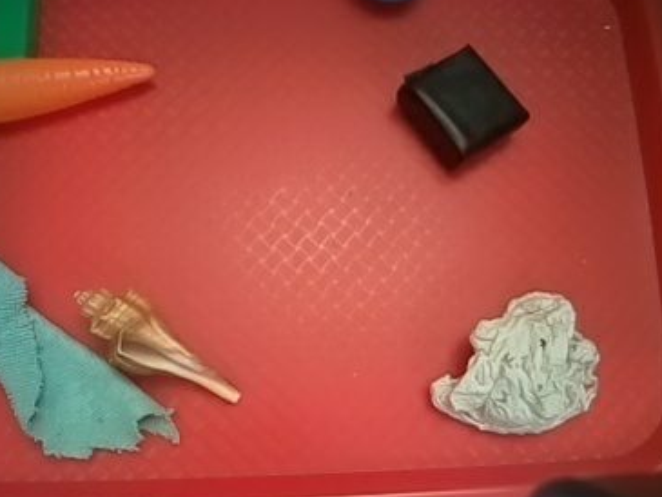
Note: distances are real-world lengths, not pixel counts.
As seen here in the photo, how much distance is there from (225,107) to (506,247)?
15.4cm

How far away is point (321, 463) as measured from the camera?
27.1cm

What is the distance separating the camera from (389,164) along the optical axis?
0.996 feet

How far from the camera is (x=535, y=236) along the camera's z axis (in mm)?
302

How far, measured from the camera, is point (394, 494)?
10.16 inches

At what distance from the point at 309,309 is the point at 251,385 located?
0.149ft

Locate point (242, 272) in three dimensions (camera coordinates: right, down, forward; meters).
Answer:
(-0.042, 0.011, 0.286)

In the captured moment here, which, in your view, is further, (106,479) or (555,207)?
(555,207)

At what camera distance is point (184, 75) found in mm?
305

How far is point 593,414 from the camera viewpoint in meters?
0.285

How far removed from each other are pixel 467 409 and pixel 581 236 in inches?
4.19

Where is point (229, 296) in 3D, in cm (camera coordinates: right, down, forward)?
(-4.8, 2.2, 28.4)

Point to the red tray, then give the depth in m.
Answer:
(287, 463), 0.270 m

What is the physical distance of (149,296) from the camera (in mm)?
281

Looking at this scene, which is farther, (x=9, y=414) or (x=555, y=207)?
(x=555, y=207)

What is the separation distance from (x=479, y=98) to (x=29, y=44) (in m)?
0.221

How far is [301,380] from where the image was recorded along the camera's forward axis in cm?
27.8
